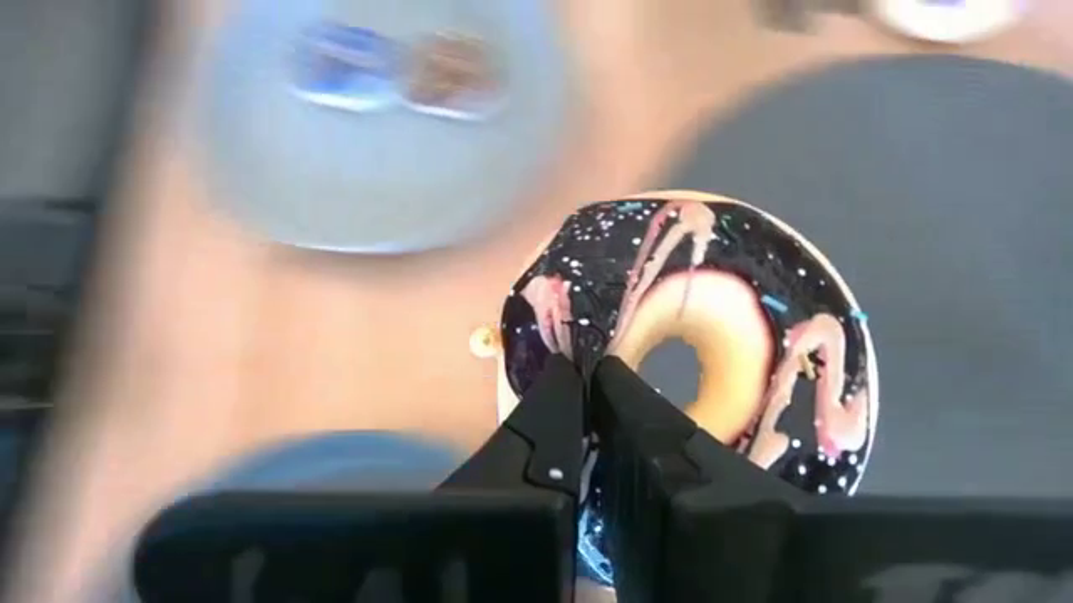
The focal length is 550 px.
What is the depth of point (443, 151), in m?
0.277
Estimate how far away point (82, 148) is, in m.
0.279
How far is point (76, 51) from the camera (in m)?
0.301
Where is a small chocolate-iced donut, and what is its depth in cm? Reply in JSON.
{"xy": [664, 265], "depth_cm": 11.1}
